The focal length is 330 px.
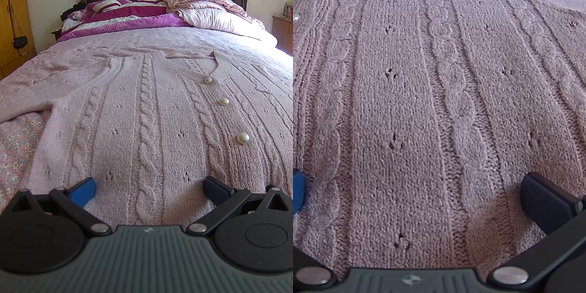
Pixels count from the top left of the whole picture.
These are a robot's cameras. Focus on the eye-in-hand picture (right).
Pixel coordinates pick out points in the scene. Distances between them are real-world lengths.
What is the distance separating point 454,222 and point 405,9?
0.18 metres

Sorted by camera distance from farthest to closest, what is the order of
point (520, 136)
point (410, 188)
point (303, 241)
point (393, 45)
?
1. point (393, 45)
2. point (520, 136)
3. point (410, 188)
4. point (303, 241)

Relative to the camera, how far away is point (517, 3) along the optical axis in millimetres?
275

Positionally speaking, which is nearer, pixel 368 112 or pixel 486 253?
pixel 486 253

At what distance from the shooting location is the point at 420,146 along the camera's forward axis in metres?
0.16

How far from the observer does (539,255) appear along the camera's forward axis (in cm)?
6.8

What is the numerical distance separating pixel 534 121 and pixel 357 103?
9.3 centimetres

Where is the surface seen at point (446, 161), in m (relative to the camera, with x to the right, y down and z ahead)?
(0.003, 0.007, 0.153)

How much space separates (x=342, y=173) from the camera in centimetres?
14.4

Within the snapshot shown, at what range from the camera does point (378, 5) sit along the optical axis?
248 mm

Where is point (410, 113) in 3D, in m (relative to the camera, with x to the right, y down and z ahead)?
(-0.015, -0.017, 0.169)

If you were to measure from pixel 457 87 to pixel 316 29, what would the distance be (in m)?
0.11

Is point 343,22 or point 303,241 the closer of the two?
point 303,241

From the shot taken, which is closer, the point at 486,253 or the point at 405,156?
the point at 486,253

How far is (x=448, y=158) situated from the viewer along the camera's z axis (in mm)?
154

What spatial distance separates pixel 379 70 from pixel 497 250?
120 millimetres

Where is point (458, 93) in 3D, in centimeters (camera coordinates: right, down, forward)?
(1.0, -2.9, 18.3)

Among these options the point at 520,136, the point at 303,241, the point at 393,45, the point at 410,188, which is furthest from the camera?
the point at 393,45

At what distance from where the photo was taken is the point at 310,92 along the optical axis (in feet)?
0.56

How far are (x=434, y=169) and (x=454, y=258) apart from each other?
0.04 metres

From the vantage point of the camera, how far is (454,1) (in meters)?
0.26

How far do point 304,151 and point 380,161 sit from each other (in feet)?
0.12

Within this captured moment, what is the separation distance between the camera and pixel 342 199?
0.14 metres
